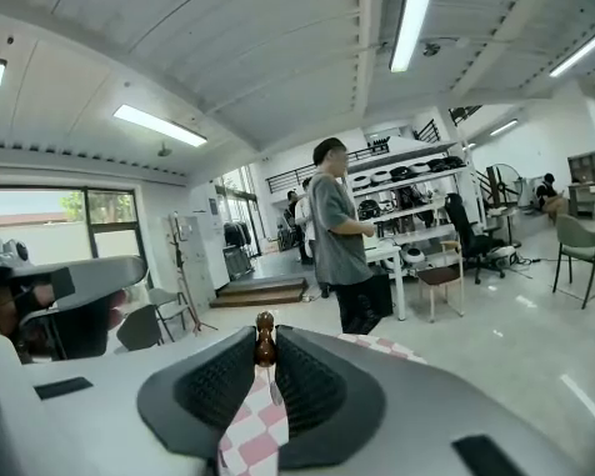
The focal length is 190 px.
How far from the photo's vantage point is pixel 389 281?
71.20 inches

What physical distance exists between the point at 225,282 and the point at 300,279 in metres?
1.652

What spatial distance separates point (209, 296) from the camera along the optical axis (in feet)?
10.689

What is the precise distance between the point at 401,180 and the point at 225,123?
101.03 inches

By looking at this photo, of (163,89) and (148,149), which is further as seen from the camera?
(148,149)

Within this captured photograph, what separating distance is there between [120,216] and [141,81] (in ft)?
7.900

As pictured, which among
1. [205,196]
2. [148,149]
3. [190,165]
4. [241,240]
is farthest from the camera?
[241,240]

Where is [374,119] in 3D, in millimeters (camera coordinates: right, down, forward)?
(1410, -2050, 2896)

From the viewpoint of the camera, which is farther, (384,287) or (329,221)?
(384,287)

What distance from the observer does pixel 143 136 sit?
5.842 feet

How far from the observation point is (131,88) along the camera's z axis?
3.379 ft

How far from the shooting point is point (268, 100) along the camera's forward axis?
208.4cm

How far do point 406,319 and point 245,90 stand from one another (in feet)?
9.950

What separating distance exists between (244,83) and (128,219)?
2.886m

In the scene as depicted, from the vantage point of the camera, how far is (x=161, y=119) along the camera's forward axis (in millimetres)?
1303

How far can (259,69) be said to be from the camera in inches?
59.28

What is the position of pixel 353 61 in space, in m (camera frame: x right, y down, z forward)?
(0.738, -2.055, 1.695)

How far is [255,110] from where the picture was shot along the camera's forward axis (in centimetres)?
221.3

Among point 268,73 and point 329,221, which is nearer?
point 329,221

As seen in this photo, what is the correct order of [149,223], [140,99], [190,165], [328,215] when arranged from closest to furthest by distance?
[328,215] < [140,99] < [149,223] < [190,165]

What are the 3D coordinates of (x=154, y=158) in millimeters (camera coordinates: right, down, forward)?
(-2325, -1320, 2383)

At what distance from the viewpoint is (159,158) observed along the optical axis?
8.057 feet

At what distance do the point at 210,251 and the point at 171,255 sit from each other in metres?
0.971
